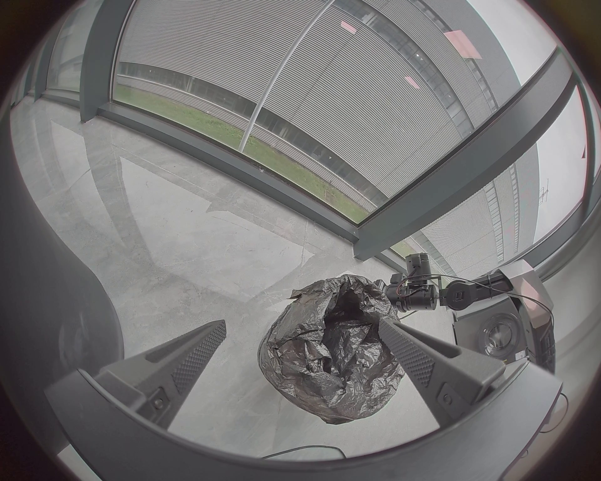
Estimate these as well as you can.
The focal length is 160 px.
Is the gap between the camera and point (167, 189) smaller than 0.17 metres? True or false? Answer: false
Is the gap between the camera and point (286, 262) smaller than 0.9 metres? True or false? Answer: true
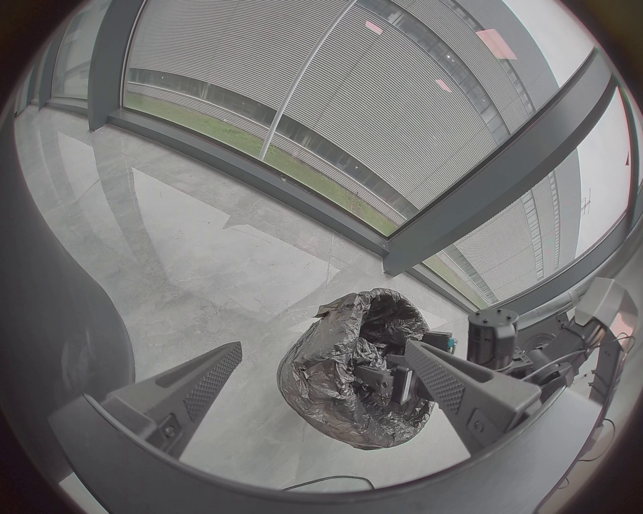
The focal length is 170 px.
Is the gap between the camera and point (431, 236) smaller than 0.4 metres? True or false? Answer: false
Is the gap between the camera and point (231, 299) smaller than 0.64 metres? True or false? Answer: true
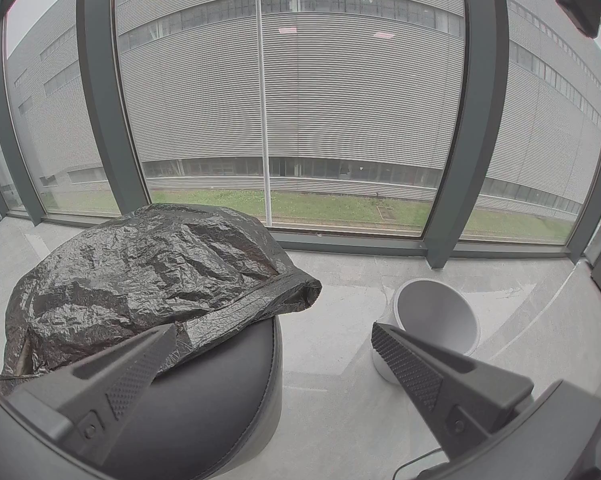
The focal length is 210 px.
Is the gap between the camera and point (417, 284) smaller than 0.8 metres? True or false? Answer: true
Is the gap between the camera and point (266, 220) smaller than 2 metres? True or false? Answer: true
